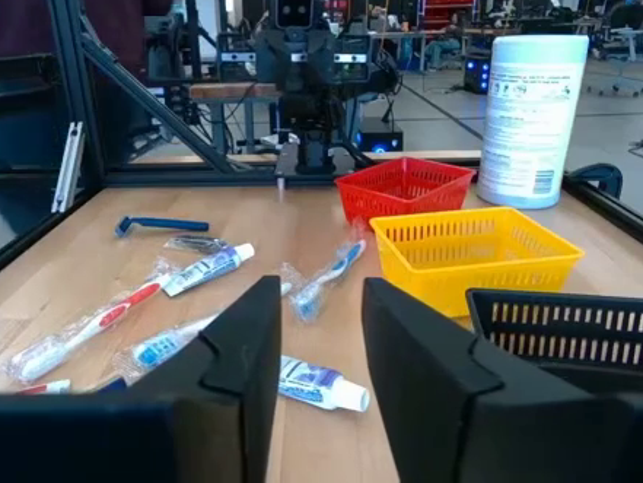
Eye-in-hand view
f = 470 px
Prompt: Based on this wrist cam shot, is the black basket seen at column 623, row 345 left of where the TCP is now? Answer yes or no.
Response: no

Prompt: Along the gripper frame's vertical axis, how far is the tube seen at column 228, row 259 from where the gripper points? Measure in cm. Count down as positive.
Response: 15.6

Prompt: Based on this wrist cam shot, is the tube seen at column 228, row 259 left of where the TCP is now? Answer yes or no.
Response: yes

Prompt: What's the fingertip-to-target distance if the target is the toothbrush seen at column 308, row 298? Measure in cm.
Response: 33.5

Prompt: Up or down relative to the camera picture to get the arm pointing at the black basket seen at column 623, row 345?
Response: down

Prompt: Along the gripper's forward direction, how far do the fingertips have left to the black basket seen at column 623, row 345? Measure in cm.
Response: 18.6

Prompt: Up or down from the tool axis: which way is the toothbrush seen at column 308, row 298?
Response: down

